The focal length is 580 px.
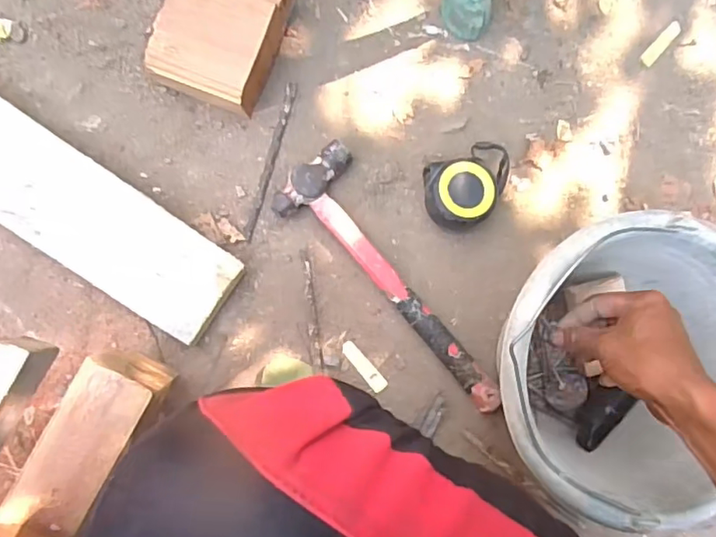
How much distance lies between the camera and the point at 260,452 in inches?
6.75

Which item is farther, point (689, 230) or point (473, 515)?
point (689, 230)

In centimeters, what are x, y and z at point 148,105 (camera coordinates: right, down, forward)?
(-20.6, -15.9, 59.2)

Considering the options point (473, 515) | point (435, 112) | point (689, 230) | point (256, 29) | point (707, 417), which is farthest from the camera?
point (435, 112)

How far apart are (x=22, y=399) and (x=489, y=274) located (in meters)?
0.461

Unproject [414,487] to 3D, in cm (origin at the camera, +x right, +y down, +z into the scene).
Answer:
(1.9, 7.5, 19.3)

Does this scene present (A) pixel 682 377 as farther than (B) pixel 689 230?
No

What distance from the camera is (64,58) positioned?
584mm

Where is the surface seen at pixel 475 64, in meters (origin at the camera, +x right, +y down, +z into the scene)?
(0.125, -0.214, 0.626)

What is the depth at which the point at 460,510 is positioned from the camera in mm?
201

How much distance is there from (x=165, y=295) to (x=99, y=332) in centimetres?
8.0

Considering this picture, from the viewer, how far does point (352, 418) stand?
0.210 meters

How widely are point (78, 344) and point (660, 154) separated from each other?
2.136 feet

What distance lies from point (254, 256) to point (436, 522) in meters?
0.435

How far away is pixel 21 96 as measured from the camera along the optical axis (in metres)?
0.573

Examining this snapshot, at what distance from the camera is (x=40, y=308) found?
1.829 ft

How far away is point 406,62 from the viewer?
0.627 metres

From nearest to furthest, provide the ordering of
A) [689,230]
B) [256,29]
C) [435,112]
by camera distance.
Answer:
[689,230] → [256,29] → [435,112]

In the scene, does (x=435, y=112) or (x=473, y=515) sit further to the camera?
(x=435, y=112)

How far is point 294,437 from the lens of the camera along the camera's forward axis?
181 millimetres

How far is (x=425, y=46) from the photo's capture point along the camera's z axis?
62.7 cm

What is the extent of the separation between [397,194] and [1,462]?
45.2 centimetres

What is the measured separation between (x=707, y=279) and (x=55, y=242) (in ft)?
1.963
